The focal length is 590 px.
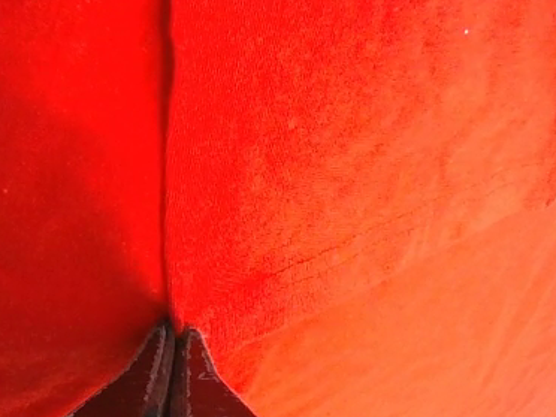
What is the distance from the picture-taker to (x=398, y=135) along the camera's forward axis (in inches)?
6.58

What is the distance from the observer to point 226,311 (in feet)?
0.510

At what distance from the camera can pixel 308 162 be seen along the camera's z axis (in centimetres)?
14.9

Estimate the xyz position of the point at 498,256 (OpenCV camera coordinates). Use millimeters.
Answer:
(87, 20, 245)

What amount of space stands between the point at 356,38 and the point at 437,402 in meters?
0.214

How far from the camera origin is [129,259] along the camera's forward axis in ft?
0.414

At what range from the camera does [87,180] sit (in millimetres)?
110

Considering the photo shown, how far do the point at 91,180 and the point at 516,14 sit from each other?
127mm

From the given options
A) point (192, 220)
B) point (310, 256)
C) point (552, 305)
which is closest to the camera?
point (192, 220)

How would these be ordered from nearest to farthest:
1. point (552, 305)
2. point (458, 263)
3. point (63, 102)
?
point (63, 102)
point (458, 263)
point (552, 305)

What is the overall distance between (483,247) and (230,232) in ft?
0.408

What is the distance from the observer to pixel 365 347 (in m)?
0.215

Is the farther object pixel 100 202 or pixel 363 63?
pixel 363 63

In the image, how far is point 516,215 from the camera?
9.23 inches

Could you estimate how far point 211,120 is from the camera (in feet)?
0.408

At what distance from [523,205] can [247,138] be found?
139 millimetres

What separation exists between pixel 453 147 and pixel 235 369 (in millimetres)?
93

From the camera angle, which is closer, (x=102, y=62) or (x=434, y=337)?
(x=102, y=62)

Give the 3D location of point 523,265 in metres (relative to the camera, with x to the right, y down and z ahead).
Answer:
(0.106, 0.025, 0.267)

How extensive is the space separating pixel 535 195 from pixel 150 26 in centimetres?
17.6

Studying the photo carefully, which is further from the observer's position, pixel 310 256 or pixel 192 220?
pixel 310 256

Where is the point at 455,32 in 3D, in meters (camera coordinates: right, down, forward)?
(0.045, -0.045, 0.161)

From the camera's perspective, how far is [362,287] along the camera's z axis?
0.629 ft
